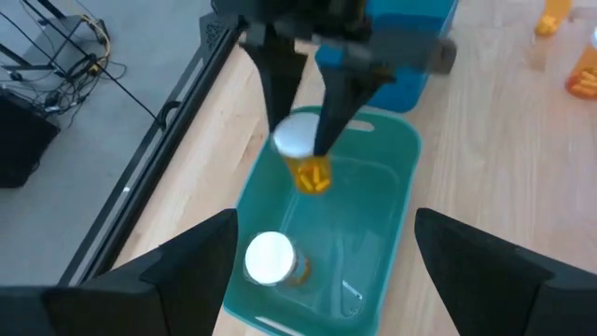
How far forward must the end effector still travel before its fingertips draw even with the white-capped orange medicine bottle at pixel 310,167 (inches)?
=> 5.4 in
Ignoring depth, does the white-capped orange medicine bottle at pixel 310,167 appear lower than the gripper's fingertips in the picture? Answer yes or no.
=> No
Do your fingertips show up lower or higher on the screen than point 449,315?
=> Higher
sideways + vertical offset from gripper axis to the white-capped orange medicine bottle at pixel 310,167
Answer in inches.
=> 0.1 in to the left, then 1.0 in down
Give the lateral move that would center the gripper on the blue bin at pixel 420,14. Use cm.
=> 15.6 cm to the right
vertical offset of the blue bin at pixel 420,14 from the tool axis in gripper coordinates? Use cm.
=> 11.8 cm up
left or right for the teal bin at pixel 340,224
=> Right
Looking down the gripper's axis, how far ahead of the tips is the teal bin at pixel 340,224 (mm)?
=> 188 mm
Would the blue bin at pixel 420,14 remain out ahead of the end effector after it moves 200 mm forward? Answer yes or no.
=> Yes
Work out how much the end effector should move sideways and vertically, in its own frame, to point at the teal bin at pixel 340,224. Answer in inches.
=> 1.3 in to the right, then 4.3 in down
